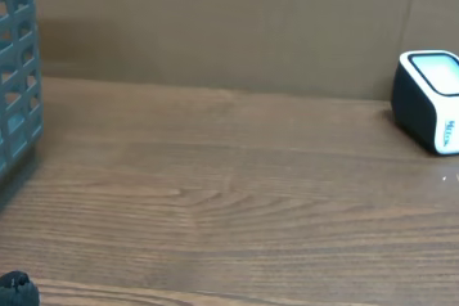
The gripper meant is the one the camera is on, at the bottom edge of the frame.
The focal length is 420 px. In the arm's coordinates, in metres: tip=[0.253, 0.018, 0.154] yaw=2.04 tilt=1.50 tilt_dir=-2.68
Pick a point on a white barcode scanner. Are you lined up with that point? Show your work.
White barcode scanner: pixel (445, 103)
Spot straight below the gripper: below the image
Offset right in the image ≈ 0.219 m
Offset up in the image ≈ 0.354 m
Image right, in the arm's axes = (cos(yaw), sin(yaw)) = (cos(2.04), sin(2.04)) = (-0.452, 0.892)
Image up, in the arm's axes = (-sin(yaw), cos(yaw)) = (-0.892, -0.452)
Move = offset right * image right + offset up * image up = 0.219 * (-0.452, 0.892) + 0.354 * (-0.892, -0.452) = (-0.415, 0.035) m
New position = tip + move = (0.253, 0.018) + (-0.415, 0.035) = (-0.162, 0.053) m
Length of the move = sqrt((-0.415)^2 + 0.035^2) = 0.416 m
Lined up (within 0.02 m)? 0.416 >= 0.02, so no
